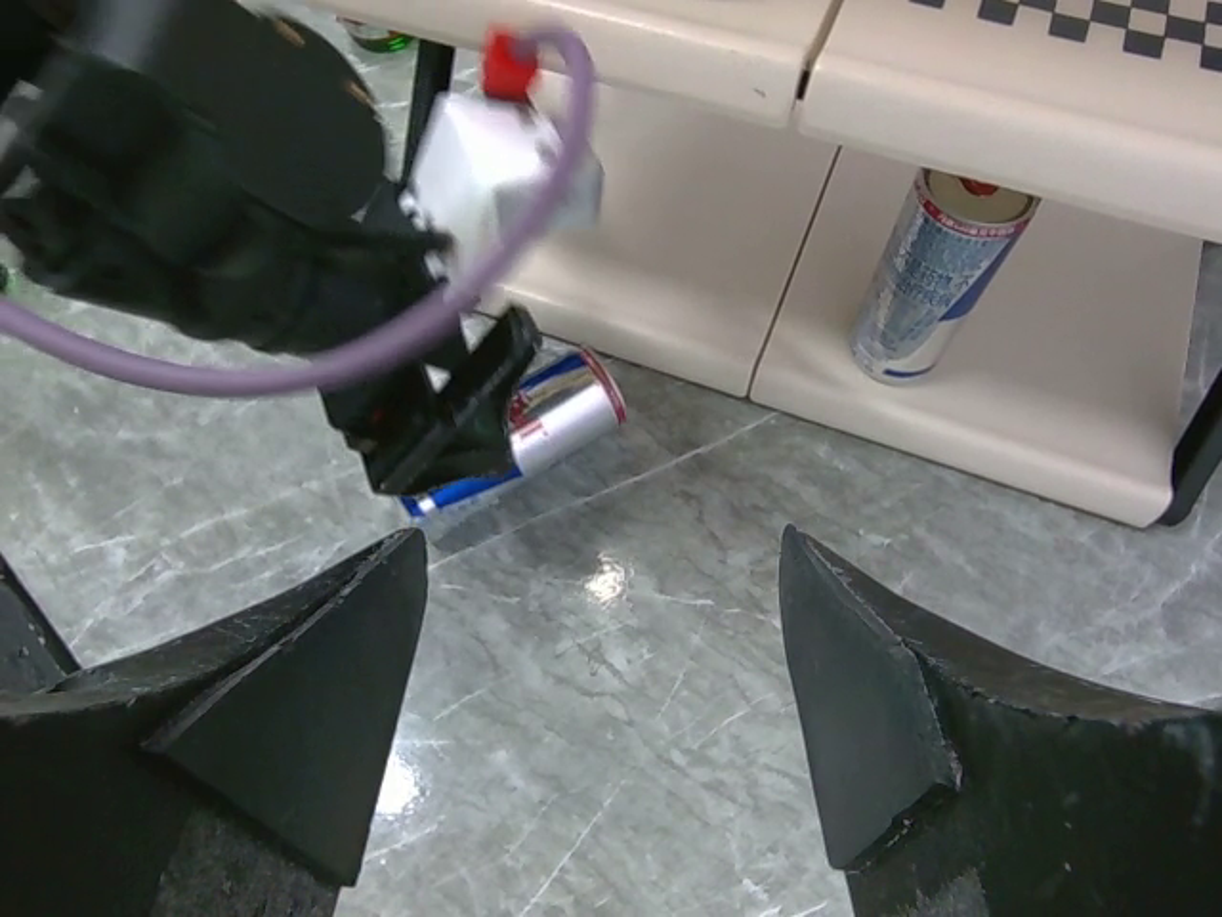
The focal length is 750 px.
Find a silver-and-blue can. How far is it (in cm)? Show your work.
Position in the image: (957, 230)
Edge pixels: (885, 253), (977, 299)
Size in pixels = sqrt((977 - 885)^2 + (299 - 253)^2) = 103 px
Physical size ≈ 4.8 cm
Depth = focal length * physical size / size in pixels = 750 * 4.8 / 103 = 35.0 cm
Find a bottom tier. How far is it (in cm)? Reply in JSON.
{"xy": [1051, 400], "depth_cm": 42.0}
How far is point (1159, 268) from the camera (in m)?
0.453
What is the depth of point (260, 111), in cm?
18.4
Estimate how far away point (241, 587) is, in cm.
42.5
